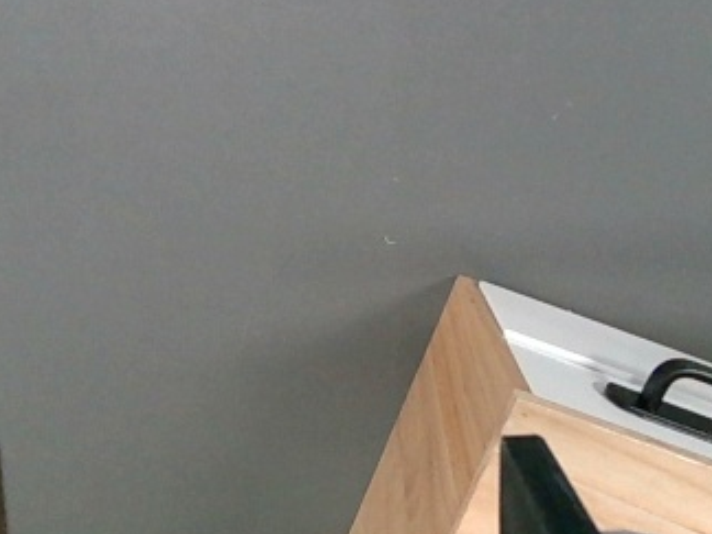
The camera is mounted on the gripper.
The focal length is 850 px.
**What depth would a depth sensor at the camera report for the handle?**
46.5 cm

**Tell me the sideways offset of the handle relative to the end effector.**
21.1 cm to the right

